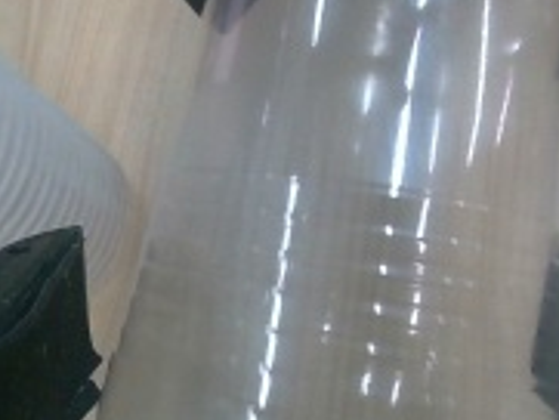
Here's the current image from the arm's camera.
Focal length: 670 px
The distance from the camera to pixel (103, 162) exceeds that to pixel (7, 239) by 4.1 cm.
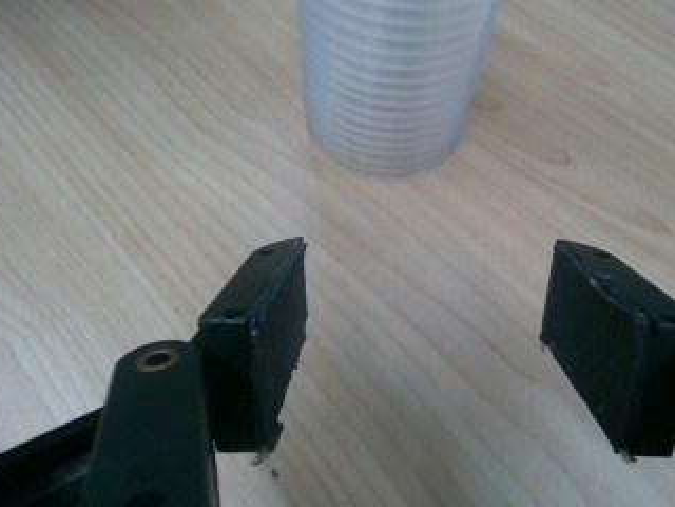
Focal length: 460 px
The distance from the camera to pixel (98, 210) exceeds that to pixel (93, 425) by 11.7 cm.
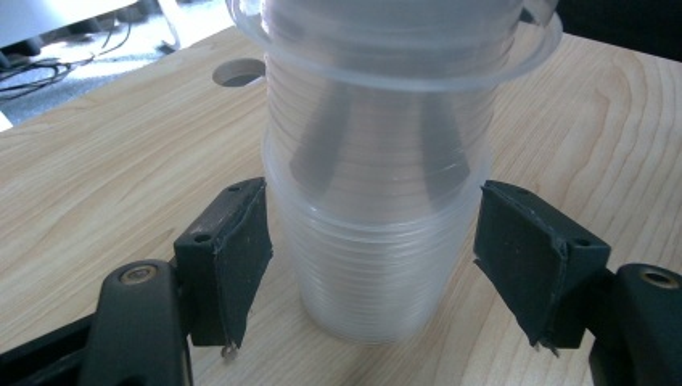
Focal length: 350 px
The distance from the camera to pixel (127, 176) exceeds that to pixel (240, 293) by 15.5 cm.
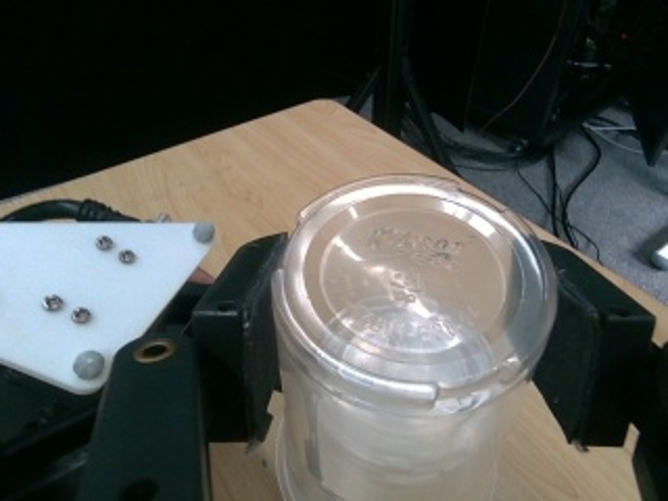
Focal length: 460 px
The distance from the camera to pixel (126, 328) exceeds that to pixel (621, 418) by 4.7 cm.
